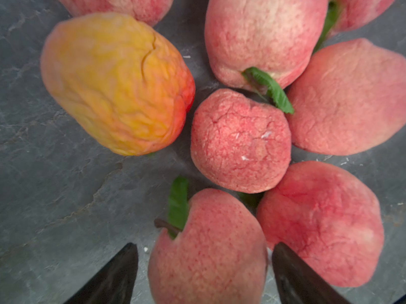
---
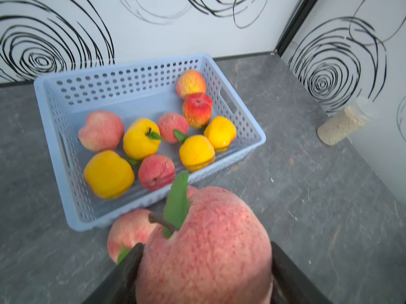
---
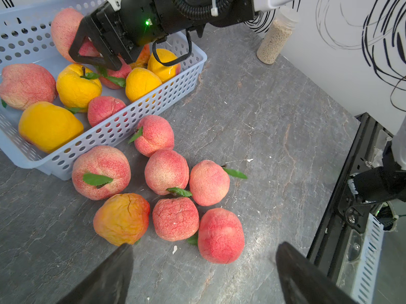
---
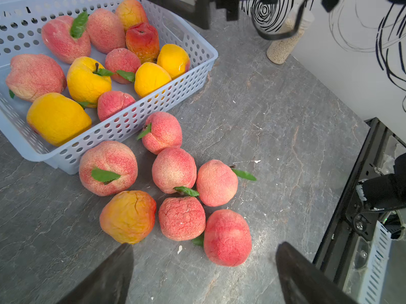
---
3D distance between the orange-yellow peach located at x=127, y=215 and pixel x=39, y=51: 35.5 centimetres
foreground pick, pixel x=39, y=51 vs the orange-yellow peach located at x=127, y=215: the orange-yellow peach located at x=127, y=215
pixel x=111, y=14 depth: 33.1 centimetres
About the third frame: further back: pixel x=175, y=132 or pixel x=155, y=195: pixel x=175, y=132
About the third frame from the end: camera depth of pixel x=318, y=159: 46.4 centimetres
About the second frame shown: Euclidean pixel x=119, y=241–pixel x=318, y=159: 49.7 centimetres
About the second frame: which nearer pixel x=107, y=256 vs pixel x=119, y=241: pixel x=119, y=241
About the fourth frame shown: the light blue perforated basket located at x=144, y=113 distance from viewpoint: 29.3 centimetres
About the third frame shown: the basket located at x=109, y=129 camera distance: 26.3 centimetres
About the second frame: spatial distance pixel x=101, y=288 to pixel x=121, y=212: 18.1 centimetres
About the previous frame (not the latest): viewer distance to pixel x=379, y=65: 49.3 centimetres
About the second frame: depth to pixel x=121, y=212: 22.8 centimetres
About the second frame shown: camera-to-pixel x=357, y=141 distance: 56.0 centimetres
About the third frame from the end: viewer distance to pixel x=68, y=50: 38.9 centimetres
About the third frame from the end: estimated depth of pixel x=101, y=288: 6.4 centimetres
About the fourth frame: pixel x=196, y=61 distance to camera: 38.6 centimetres
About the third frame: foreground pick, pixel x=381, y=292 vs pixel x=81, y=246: pixel x=81, y=246
